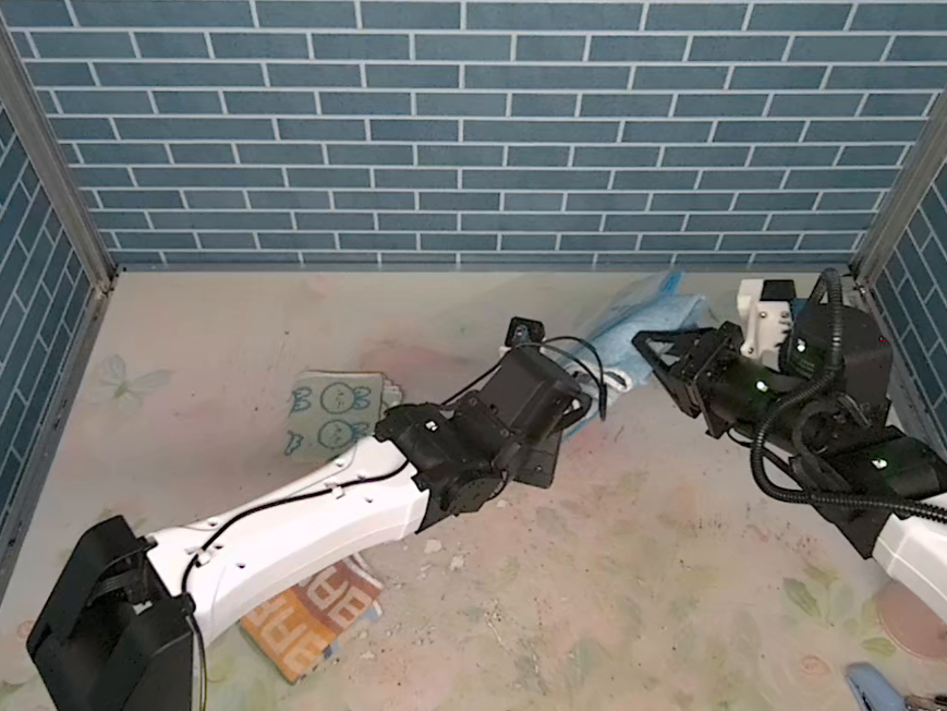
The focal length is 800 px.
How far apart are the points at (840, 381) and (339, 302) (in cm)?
78.9
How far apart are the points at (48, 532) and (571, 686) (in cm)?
63.7
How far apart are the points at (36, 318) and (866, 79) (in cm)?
114.1
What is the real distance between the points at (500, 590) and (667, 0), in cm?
71.4
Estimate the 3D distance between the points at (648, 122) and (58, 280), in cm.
86.4
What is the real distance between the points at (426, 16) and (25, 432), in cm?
74.9
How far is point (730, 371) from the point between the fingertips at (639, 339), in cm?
11.3
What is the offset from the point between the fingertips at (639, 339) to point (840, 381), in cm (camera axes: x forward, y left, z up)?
-19.9, -9.7, -2.9
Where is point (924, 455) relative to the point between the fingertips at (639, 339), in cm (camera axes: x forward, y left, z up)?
-19.6, -15.8, -8.2
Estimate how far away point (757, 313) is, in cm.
71.5
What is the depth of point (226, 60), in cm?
100.0
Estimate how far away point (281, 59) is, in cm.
100.2
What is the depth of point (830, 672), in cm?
86.0
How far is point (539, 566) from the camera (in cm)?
93.0
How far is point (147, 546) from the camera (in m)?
0.463
